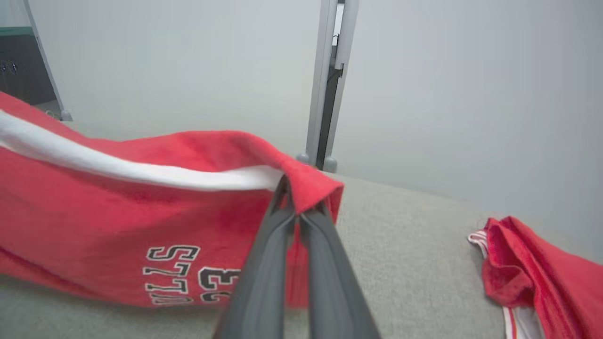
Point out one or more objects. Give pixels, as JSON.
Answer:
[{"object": "garment", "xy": [117, 211]}]

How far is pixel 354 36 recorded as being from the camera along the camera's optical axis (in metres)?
0.538

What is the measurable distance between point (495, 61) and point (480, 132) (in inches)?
6.33

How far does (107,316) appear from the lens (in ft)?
0.504

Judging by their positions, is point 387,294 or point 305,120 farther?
point 305,120

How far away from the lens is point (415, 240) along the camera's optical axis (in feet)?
0.844

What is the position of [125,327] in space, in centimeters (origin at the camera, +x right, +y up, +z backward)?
(-11.9, -9.6, -15.0)

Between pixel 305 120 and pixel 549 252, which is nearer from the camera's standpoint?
pixel 549 252

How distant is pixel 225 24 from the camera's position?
595 mm

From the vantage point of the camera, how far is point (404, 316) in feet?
0.590

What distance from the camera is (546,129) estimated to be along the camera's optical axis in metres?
0.518

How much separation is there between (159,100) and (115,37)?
214mm

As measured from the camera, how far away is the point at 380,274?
0.696 ft

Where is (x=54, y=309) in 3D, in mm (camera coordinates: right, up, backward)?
(-174, -87, -152)

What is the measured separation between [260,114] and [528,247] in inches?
25.96

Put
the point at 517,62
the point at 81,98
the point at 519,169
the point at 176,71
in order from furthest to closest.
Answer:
1. the point at 81,98
2. the point at 176,71
3. the point at 519,169
4. the point at 517,62

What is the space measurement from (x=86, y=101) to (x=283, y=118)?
80.0 centimetres

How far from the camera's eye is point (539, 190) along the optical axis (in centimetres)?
59.1
